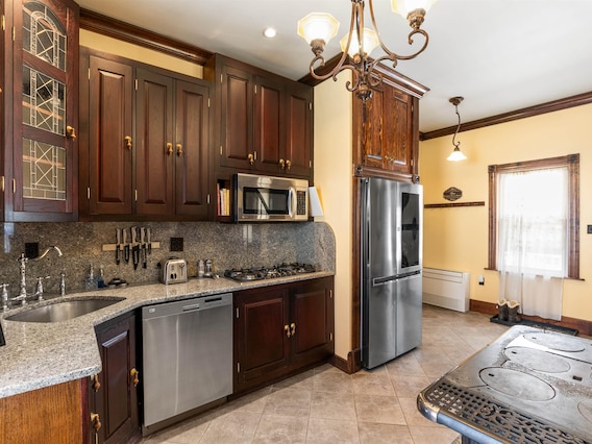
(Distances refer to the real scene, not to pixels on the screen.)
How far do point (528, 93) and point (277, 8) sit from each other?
129 inches

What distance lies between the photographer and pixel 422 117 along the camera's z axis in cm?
447

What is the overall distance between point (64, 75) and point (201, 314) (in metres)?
1.75

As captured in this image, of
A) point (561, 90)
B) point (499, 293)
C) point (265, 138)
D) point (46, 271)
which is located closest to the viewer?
point (46, 271)

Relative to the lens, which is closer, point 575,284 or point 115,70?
point 115,70

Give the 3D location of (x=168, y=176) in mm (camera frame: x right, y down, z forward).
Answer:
(-993, -352, 2296)

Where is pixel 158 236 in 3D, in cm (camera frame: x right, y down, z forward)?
(-118, 12, 255)

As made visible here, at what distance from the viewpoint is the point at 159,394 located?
195 centimetres

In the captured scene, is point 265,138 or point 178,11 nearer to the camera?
point 178,11

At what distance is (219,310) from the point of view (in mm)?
2206

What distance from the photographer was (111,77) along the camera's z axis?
2058 mm

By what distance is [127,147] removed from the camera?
212 cm

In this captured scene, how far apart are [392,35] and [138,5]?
194 centimetres

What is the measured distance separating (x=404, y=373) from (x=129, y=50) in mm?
3686

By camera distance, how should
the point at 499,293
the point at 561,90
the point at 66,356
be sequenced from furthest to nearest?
the point at 499,293
the point at 561,90
the point at 66,356

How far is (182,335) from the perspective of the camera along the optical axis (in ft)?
6.69

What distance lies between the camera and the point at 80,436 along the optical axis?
1039mm

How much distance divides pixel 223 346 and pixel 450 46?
3.14m

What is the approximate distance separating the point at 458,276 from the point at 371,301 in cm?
251

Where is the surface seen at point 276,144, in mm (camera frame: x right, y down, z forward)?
(-189, -749, 2874)

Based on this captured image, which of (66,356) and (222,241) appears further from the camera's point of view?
(222,241)

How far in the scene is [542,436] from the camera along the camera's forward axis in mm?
811

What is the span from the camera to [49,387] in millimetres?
987
